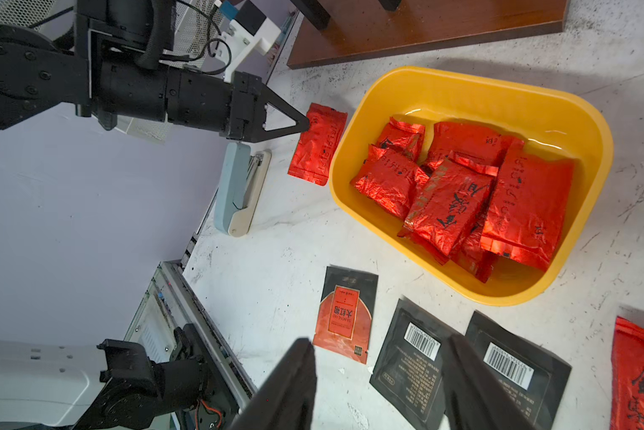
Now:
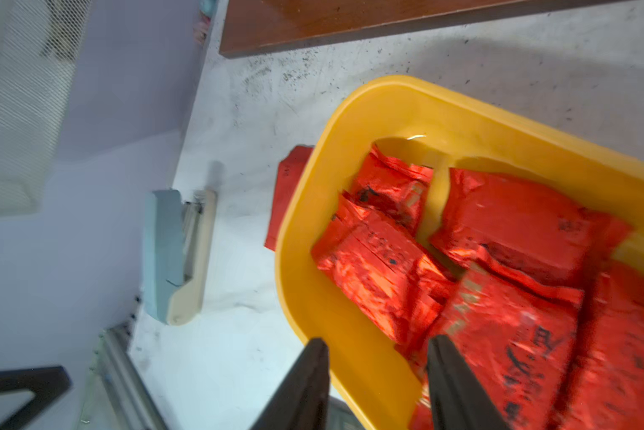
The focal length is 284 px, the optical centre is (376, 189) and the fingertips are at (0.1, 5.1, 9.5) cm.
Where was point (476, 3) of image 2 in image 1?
[444, 37]
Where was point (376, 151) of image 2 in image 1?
[392, 121]
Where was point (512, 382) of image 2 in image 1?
[453, 206]
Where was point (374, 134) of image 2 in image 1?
[391, 111]
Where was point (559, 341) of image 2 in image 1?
[480, 188]
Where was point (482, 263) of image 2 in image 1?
[449, 158]
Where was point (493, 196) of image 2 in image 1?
[456, 131]
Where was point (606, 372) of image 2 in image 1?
[505, 187]
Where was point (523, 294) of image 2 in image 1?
[467, 170]
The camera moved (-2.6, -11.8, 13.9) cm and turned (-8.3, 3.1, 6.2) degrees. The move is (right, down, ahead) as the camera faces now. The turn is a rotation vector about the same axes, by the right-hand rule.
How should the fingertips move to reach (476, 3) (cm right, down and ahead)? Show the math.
Match in image 1: (444, 37)
Lens distortion: small
With the camera's turn undone = (444, 37) rotated by (8.3, -3.1, -6.2) degrees = (413, -25)
Shift in x = 413 − 476 = -63 px
Pixels from centre = 413 − 376 = 37 px
Depth = (focal length × move right − pixels from centre × move ahead) ÷ shift = (284 × (-2.6) − 37 × 13.9) ÷ (-63) = (-738.4 − 514.3) ÷ (-63) = -1252.7 ÷ (-63) = 19.9 cm
Right of the camera ≈ 7.0 cm
Down from the camera ≈ -12.2 cm
Offset = (right, down, depth) − fingertips = (7.0, -12.2, 19.9) − (0.1, 5.1, 9.5) = (6.9, -17.3, 10.4) cm
Is that point where the fingertips would close? no
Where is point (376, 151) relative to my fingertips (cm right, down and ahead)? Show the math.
Match in image 1: (392, 121)
Lens distortion: small, but non-square pixels can throw off triangulation
Depth ≈ 21.2 cm
Right of the camera = (x − centre x) × depth ÷ focal length = (376 − 376) × 21.2 ÷ 284 = 0.0 cm
Down from the camera = (y − centre y) × depth ÷ focal length = (151 − 189) × 21.2 ÷ 284 = -2.8 cm
Offset = (right, down, depth) − fingertips = (0.0, -2.8, 21.2) − (0.1, 5.1, 9.5) = (-0.1, -7.9, 11.7) cm
Is that point where the fingertips would close? no
